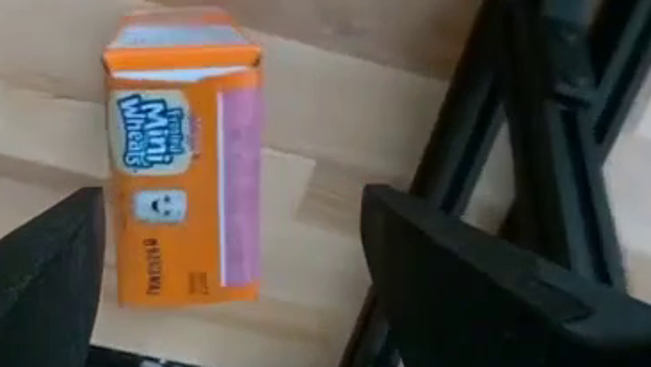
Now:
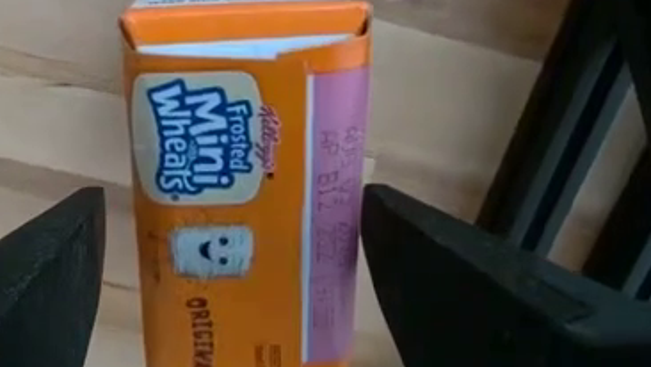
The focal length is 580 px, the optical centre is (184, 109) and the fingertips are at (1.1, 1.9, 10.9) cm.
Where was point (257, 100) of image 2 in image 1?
[186, 108]
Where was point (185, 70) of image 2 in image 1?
[141, 88]
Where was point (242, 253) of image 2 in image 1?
[179, 208]
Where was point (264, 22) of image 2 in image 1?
[191, 58]
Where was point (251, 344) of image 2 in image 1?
[187, 271]
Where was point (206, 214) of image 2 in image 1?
[155, 181]
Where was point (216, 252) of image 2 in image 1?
[162, 207]
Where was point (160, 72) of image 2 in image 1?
[126, 89]
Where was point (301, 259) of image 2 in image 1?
[218, 212]
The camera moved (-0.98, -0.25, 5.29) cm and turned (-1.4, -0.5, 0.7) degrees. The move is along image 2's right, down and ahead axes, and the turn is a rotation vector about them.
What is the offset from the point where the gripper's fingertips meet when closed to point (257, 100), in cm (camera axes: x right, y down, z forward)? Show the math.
Match in image 1: (186, 108)
Lens distortion: small
With the camera's turn undone = (186, 108) rotated by (1.4, 0.5, -0.7) degrees = (191, 94)
Disparity in x = 191 - 257 = -66 px
Pixels from centre = 191 - 184 = 7 px
Depth = (focal length * move right - pixels from centre * move ahead) / disparity = (580 * (-0.98) - 7 * 5.29) / (-66) = (-568.4 - 37.03) / (-66) = -605.43 / (-66) = 9.2 cm
Right of the camera = (x - centre x) * depth / focal length = (257 - 184) * 9.2 / 580 = 1.2 cm
Down from the camera = (y - centre y) * depth / focal length = (100 - 109) * 9.2 / 580 = -0.1 cm
Offset = (right, down, depth) - fingertips = (1.2, -0.1, 9.2) - (1.1, 1.9, 10.9) = (0.1, -2.0, -1.7) cm
Between the fingers? no
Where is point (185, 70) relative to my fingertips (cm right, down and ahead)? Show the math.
Match in image 1: (141, 88)
Lens distortion: small
With the camera's turn undone = (141, 88) rotated by (1.4, 0.5, -0.7) degrees = (146, 74)
Disparity in x = 146 - 185 = -39 px
Pixels from centre = 146 - 184 = -38 px
Depth = (focal length * move right - pixels from centre * move ahead) / disparity = (580 * (-0.98) - (-38) * 5.29) / (-39) = (-568.4 - (-201.02)) / (-39) = -367.38 / (-39) = 9.4 cm
Right of the camera = (x - centre x) * depth / focal length = (185 - 184) * 9.4 / 580 = 0.0 cm
Down from the camera = (y - centre y) * depth / focal length = (70 - 109) * 9.4 / 580 = -0.6 cm
Offset = (right, down, depth) - fingertips = (0.0, -0.6, 9.4) - (1.1, 1.9, 10.9) = (-1.1, -2.5, -1.5) cm
Between the fingers? no
